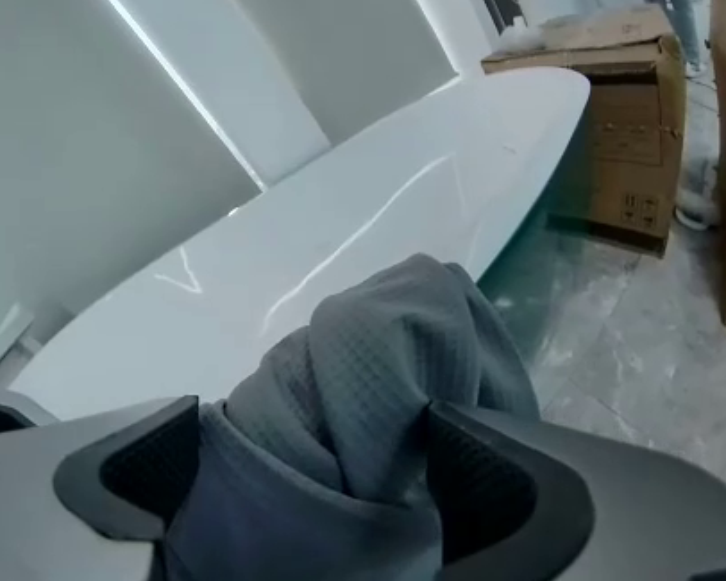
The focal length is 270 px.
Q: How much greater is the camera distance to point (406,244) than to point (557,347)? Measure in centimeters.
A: 18.6 centimetres
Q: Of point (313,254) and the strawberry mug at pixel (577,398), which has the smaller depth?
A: I can't tell, because I don't see any strawberry mug.
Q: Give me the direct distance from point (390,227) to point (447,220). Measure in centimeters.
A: 16.4 centimetres
